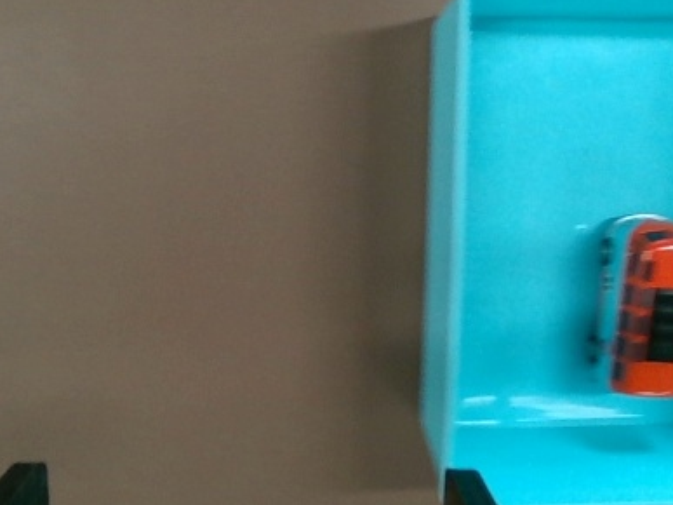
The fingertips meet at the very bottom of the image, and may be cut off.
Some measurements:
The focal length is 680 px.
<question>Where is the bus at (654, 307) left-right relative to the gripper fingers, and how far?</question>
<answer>Right 237 mm.</answer>
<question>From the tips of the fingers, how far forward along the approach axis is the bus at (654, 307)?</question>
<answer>Approximately 252 mm.</answer>
